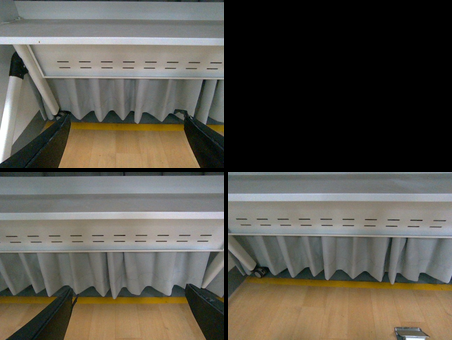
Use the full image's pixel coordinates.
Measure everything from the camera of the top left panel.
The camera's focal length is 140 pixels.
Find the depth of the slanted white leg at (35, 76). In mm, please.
586 mm.
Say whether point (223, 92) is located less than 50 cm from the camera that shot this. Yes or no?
No.
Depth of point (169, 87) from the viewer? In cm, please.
68.2 cm.
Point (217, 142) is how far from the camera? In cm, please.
7.0 cm.
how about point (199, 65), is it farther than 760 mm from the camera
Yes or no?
No.
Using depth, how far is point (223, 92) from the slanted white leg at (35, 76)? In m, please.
0.875 m.
